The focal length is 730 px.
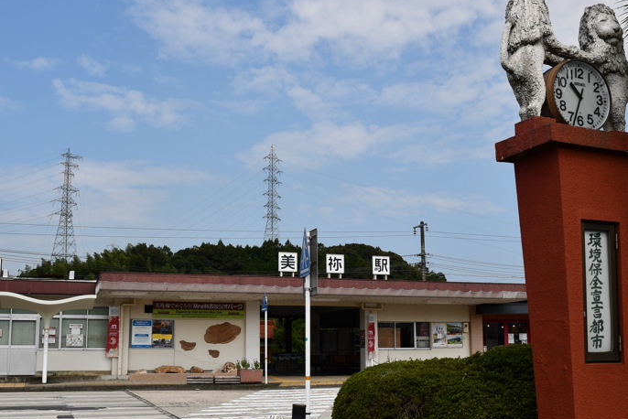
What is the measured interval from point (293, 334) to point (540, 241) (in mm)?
49051

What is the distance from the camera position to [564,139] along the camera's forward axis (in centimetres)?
640

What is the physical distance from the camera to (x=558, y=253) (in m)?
6.31

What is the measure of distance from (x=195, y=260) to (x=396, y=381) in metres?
58.5

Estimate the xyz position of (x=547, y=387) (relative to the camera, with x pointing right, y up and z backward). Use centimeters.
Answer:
(209, -159, -636)

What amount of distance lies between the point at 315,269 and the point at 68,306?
18.9 meters

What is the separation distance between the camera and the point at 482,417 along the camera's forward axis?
22.3 feet

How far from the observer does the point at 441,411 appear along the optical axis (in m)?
6.94

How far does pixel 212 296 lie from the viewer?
2983cm

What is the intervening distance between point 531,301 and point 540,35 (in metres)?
2.63

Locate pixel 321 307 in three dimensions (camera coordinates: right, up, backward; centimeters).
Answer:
(42, -520, -3815)

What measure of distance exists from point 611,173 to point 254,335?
85.3 ft

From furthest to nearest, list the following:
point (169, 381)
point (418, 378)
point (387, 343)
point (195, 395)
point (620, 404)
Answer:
point (387, 343), point (169, 381), point (195, 395), point (418, 378), point (620, 404)

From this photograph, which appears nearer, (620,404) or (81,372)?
(620,404)

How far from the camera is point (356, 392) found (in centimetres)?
830

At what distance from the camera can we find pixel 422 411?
7145 mm

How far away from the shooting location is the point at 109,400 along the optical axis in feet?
68.0

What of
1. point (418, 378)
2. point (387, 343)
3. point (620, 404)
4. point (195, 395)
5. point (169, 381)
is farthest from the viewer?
point (387, 343)

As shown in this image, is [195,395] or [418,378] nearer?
[418,378]

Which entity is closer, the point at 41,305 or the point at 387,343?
the point at 41,305

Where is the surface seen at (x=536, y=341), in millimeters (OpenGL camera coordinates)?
(2034, -1207, -6523)

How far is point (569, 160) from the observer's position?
21.3 ft

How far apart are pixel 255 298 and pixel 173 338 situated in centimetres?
378
